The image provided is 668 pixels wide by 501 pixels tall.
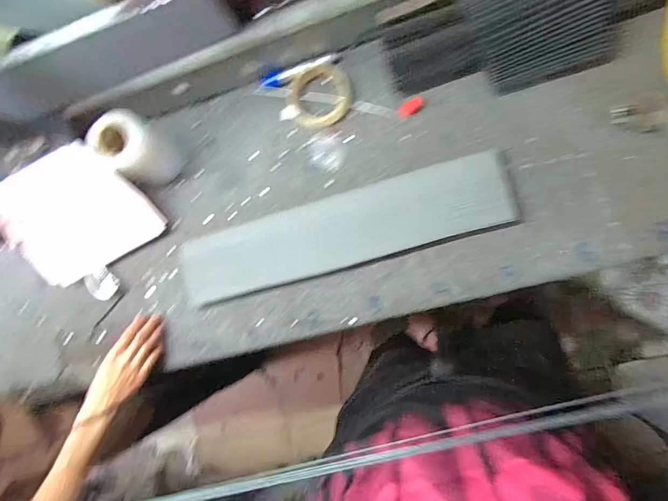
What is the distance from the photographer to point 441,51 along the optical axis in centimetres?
51.9

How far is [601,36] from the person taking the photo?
17.96 inches

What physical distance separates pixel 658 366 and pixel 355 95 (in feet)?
4.586

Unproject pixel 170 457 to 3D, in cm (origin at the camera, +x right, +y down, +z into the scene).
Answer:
(-63.2, 81.6, 156.7)

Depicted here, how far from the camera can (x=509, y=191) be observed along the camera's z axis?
0.504 meters

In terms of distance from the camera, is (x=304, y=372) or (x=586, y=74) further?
(x=304, y=372)

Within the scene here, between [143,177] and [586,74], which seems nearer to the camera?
[586,74]

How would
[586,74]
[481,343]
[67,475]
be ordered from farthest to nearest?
[481,343]
[67,475]
[586,74]

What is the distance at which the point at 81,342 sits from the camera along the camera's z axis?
2.296 feet

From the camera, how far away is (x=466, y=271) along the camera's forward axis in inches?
20.90

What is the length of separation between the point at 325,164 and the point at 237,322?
282mm

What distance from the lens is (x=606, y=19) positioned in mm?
450

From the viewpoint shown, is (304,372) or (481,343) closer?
(481,343)

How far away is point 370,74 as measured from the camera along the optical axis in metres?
0.552

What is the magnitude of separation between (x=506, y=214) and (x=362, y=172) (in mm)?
217

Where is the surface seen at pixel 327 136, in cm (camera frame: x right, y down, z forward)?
(-0.7, -17.5, 58.7)

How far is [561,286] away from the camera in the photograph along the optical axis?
1185 millimetres

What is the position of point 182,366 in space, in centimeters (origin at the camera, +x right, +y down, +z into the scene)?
(-23.6, 18.4, 62.9)

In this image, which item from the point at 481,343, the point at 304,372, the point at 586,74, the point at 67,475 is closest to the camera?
the point at 586,74

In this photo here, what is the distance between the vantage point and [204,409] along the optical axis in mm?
1513

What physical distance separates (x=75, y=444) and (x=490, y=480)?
572 mm

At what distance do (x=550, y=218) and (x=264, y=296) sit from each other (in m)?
0.432

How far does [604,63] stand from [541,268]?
0.908 ft
